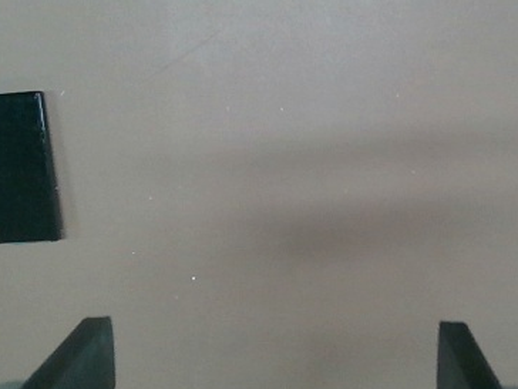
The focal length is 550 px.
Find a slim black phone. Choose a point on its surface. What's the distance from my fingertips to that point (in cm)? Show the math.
Where the fingertips would meet: pixel (281, 334), depth ≈ 16.4 cm
Slim black phone: pixel (12, 123), depth ≈ 56.2 cm
Ahead = object depth − fingertip depth = 56.2 − 16.4 = 39.8 cm
Right of the fingertips ≈ -30.4 cm
Down from the fingertips ≈ -7.0 cm
Total distance = √(ahead² + right² + down²) = √(39.8² + (-30.4)² + (-7.0)²) = 50.6 cm
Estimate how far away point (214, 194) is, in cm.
57.3
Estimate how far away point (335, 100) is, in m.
0.558
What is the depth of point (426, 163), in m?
0.566
